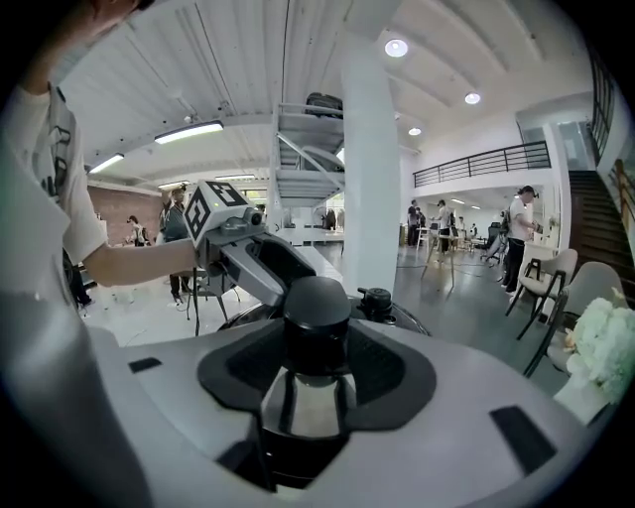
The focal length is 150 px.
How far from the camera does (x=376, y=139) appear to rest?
0.652m

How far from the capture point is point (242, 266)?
150mm

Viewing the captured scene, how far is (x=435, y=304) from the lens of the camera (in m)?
1.537

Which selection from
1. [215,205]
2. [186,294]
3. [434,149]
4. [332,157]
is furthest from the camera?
[434,149]

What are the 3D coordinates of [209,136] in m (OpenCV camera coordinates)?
(-2.202, -2.329, 2.248)

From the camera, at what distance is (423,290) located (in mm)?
1904

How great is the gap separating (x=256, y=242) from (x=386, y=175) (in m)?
0.760

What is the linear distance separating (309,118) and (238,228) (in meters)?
1.093

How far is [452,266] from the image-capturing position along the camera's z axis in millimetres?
1771

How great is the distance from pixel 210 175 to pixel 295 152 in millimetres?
4274

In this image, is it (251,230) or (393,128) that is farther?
(393,128)

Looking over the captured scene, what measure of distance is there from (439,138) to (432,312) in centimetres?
661.9

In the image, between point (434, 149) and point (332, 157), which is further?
point (434, 149)

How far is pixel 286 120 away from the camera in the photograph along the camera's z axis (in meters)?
0.853

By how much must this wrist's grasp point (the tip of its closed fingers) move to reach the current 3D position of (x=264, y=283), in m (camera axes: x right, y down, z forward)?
(-0.046, -0.019, 0.039)

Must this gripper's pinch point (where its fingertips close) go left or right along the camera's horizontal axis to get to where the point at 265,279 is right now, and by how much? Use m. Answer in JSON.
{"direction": "left", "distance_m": 0.047}

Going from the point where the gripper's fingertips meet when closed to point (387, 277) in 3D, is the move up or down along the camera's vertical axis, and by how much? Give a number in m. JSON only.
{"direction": "down", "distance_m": 0.106}

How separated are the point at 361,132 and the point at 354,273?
29.36 inches

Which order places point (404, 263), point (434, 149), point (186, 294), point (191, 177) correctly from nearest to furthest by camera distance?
point (186, 294)
point (404, 263)
point (191, 177)
point (434, 149)

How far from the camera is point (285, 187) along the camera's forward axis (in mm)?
1259

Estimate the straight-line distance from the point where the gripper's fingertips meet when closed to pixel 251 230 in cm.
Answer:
15.5

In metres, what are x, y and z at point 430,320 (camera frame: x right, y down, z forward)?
(1.200, 0.760, 1.276)

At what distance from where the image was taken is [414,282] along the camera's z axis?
217.7cm

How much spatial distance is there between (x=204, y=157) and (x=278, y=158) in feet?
11.043

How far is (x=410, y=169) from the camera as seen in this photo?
17.895 ft

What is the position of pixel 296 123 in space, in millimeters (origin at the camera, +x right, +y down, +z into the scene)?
(-150, -916, 896)

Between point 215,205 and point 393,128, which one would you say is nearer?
point 215,205
